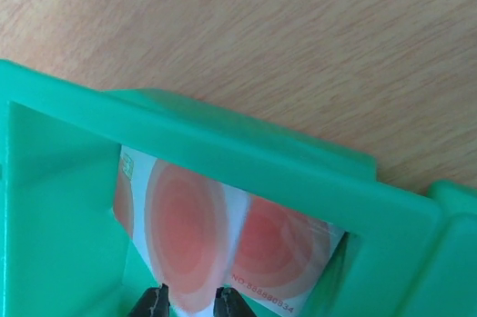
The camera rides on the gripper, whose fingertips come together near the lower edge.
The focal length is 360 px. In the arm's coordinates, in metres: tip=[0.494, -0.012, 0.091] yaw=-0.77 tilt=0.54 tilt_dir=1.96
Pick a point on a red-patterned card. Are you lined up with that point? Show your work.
Red-patterned card: at (181, 226)
Where the gripper would land: (253, 239)
Offset right in the image ~ -0.025 m
Offset up in the image ~ 0.005 m
Image right, in the arm's axes = (cos(yaw), sin(yaw)) = (cos(-0.77), sin(-0.77)) = (0.718, -0.696)
Image up, in the arm's axes = (-sin(yaw), cos(yaw)) = (0.696, 0.718)
Move = offset right * image right + offset up * image up = -0.025 * (0.718, -0.696) + 0.005 * (0.696, 0.718) = (-0.014, 0.021) m
Target = tip + move = (0.494, -0.012) + (-0.014, 0.021) = (0.480, 0.009) m
Length of the move = sqrt((-0.014)**2 + 0.021**2) = 0.025 m
Lined up (within 0.02 m)? 0.025 >= 0.02, so no
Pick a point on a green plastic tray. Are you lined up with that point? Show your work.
Green plastic tray: at (63, 236)
Where the gripper would land: (253, 239)
Offset right in the image ~ -0.071 m
Offset up in the image ~ -0.002 m
Image right, in the arm's axes = (cos(yaw), sin(yaw)) = (cos(-0.77), sin(-0.77)) = (0.718, -0.696)
Image up, in the arm's axes = (-sin(yaw), cos(yaw)) = (0.696, 0.718)
Move = offset right * image right + offset up * image up = -0.071 * (0.718, -0.696) + (-0.002) * (0.696, 0.718) = (-0.052, 0.048) m
Target = tip + move = (0.494, -0.012) + (-0.052, 0.048) = (0.442, 0.036) m
Length of the move = sqrt((-0.052)**2 + 0.048**2) = 0.071 m
Lined up (within 0.02 m)? 0.071 >= 0.02, so no
